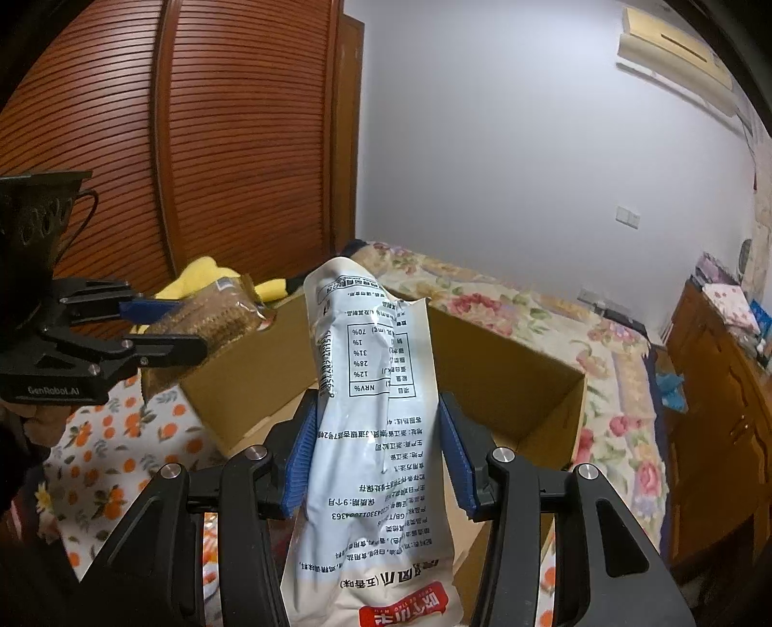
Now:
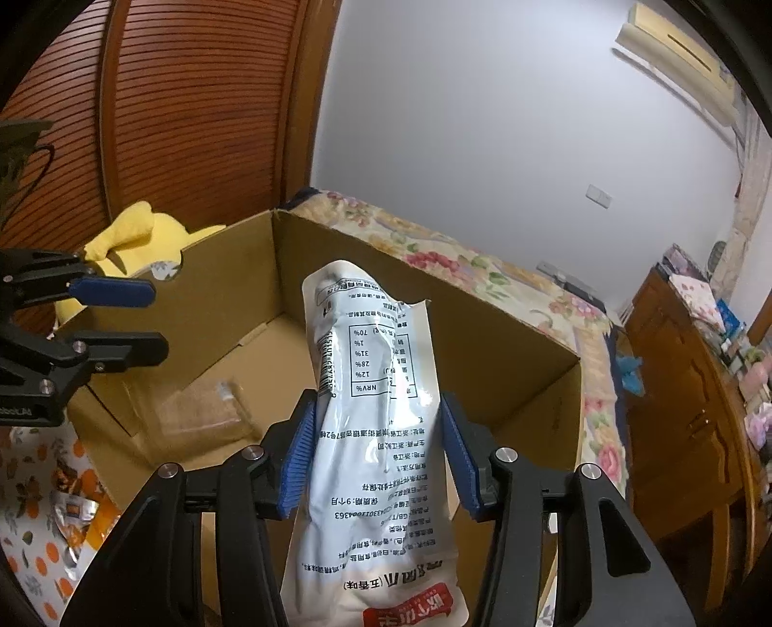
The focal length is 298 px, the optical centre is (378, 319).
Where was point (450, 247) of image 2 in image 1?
[492, 287]
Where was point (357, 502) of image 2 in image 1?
moved
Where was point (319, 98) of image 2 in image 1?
[356, 150]
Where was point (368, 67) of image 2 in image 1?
[398, 116]
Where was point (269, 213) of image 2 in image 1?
hidden
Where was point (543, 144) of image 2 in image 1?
[569, 174]
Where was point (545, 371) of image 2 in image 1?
[557, 386]
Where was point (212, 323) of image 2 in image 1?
[296, 362]
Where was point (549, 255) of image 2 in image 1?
[588, 284]
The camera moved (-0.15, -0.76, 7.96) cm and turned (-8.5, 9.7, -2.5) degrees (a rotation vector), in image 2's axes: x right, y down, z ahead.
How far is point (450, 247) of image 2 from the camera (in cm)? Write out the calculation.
Match in image 1: (492, 287)
Lens distortion: small
Corrected for the turn = (492, 287) rotated by (8.5, -9.7, 2.5) degrees = (441, 248)
Disparity in x = 441 - 450 = -9 px, too small to triangulate
Depth by eye ≈ 115.1 cm
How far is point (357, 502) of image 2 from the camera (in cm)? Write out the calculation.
Match in image 1: it moved, so can't triangulate
Depth by eye ≈ 7.7 cm
